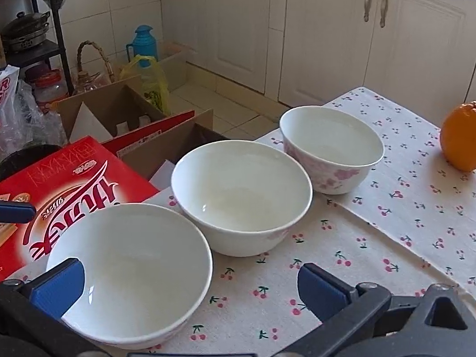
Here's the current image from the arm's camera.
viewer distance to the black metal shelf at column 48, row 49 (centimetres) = 119.6
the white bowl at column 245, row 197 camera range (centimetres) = 30.8
